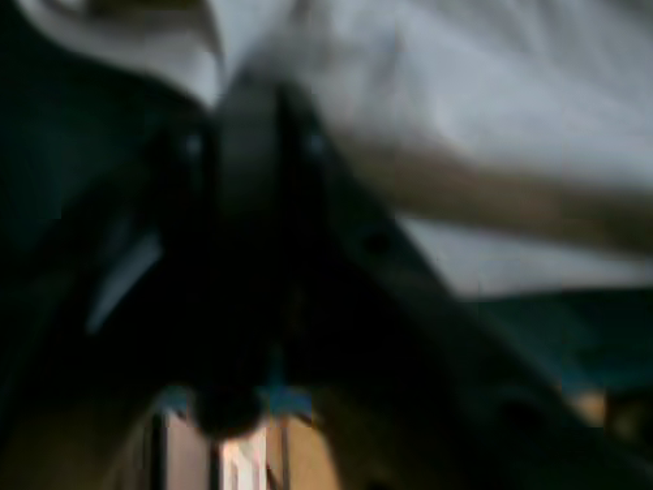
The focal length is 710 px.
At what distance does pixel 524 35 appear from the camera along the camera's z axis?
0.208m

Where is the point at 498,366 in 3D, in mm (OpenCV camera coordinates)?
(16, 11, 71)

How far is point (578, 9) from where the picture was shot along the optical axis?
214 millimetres

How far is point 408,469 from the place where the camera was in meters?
0.076

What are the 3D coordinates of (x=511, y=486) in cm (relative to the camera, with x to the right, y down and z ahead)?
(1.4, 1.9, 5.9)

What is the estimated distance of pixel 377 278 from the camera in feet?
0.267

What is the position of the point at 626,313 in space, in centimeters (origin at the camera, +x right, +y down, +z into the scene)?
(9.2, 2.1, 23.5)

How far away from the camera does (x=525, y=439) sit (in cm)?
6.3

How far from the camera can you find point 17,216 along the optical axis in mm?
171

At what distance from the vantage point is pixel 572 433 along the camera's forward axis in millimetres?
64

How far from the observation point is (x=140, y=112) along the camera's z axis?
17.7 cm

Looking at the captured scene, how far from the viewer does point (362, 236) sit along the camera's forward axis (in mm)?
88
